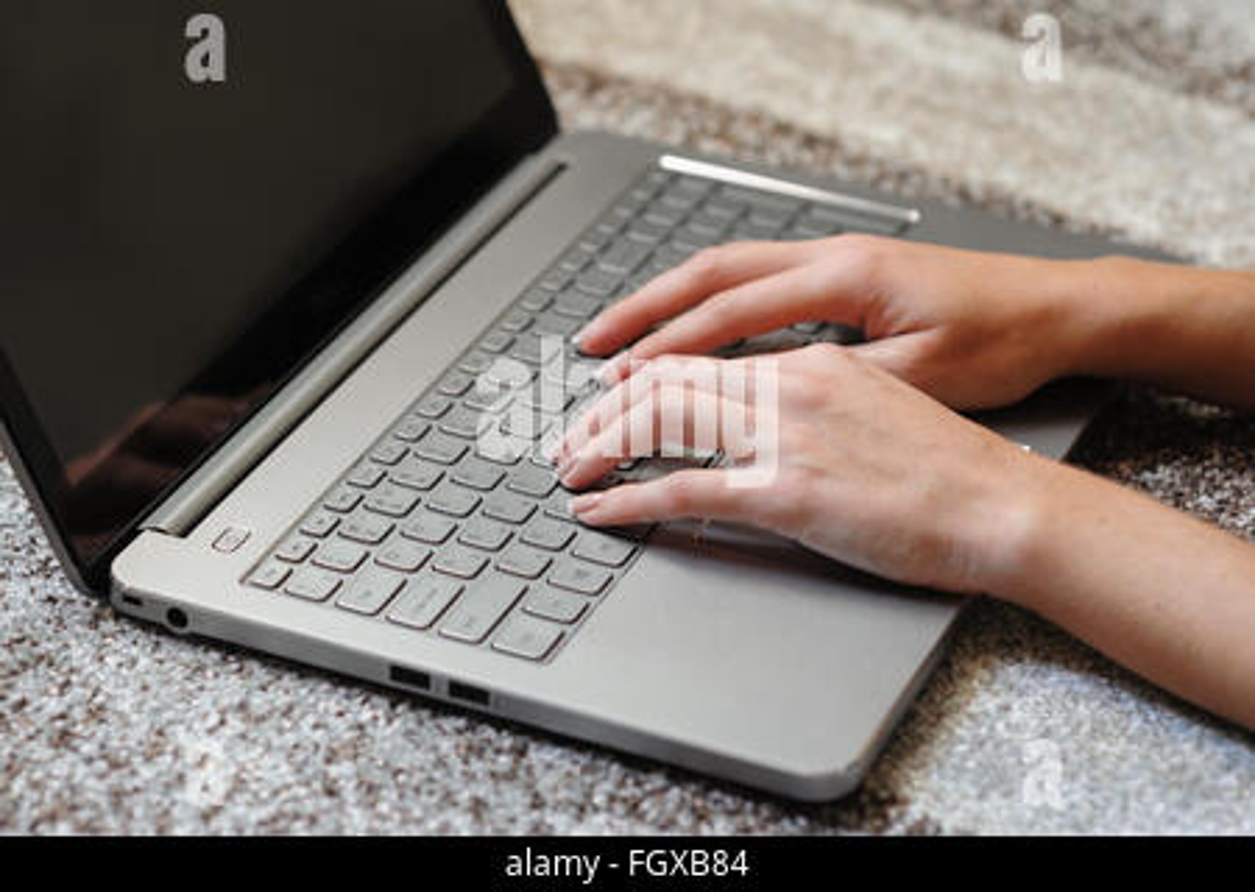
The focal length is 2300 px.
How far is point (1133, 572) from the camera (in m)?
0.86
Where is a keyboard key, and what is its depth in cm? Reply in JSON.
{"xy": [481, 609], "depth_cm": 85.4}
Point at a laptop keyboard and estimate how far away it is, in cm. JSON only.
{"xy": [492, 436], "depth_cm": 94.0}
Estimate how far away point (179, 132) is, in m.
0.93
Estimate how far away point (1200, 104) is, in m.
1.29
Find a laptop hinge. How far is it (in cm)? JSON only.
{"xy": [347, 352], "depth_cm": 98.7}
